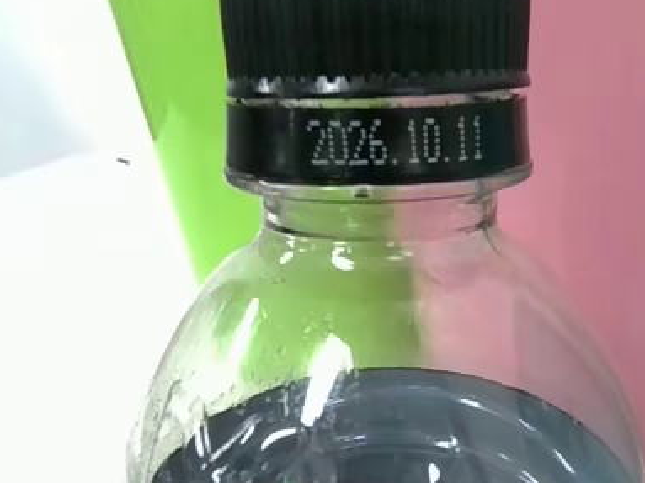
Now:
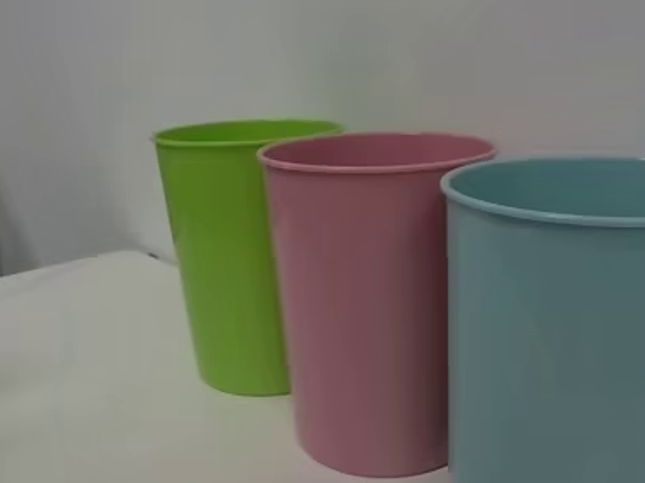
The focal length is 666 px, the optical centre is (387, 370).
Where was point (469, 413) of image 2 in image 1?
out of view
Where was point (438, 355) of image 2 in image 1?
out of view
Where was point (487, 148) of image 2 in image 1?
out of view
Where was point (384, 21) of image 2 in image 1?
out of view
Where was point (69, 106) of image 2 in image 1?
out of view
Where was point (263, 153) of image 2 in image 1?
out of view
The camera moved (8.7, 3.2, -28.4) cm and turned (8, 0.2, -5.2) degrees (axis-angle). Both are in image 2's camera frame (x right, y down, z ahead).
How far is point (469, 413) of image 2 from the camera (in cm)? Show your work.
Same point in image 1: out of view, so can't triangulate
Estimated depth ≈ 35.9 cm
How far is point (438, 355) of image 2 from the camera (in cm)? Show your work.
Same point in image 1: out of view, so can't triangulate
Estimated depth ≈ 45.2 cm
